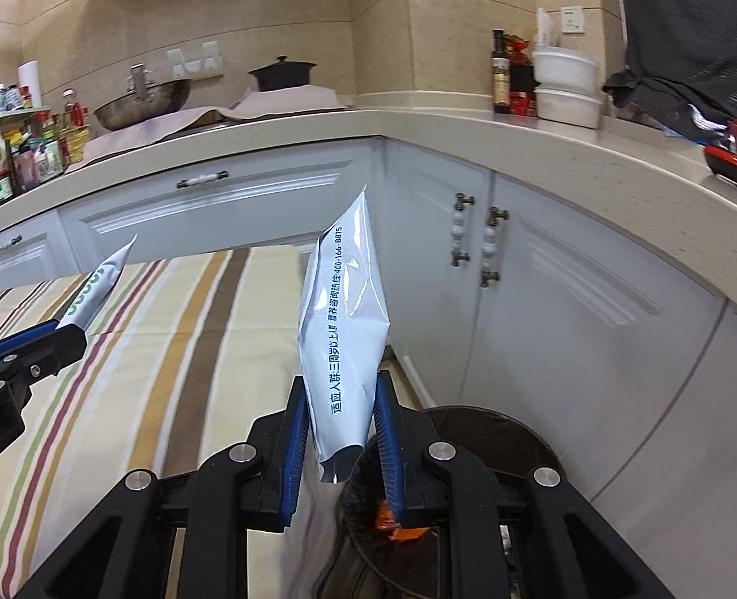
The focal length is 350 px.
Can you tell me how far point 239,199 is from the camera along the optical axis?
27.89 inches

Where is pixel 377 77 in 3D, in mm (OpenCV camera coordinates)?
(42, -698, 936)

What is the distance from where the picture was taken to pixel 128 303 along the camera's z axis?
379 mm

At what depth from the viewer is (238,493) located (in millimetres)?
64

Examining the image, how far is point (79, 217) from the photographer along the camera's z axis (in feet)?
1.906

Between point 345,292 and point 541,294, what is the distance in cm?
33.9

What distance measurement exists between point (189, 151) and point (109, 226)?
10.54 inches

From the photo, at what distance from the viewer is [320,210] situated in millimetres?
788

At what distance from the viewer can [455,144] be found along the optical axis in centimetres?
44.8

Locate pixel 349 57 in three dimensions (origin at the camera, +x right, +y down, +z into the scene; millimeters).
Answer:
(-51, -905, 1073)

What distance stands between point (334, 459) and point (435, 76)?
923mm

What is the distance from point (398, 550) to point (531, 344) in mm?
310

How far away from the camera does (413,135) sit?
57.1cm

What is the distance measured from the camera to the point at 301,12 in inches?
36.27

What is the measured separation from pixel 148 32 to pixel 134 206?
2.600 feet

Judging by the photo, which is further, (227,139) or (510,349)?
(227,139)

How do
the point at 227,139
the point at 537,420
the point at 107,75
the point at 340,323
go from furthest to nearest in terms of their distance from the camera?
the point at 107,75
the point at 227,139
the point at 537,420
the point at 340,323

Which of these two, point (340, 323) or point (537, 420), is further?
point (537, 420)

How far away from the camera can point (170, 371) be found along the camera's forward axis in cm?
27.6

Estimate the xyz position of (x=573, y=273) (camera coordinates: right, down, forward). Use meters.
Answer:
(0.225, -0.028, 0.332)

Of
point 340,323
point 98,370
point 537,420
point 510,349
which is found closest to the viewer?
point 340,323

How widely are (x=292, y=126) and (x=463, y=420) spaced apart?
0.632 m

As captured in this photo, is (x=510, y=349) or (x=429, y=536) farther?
(x=510, y=349)
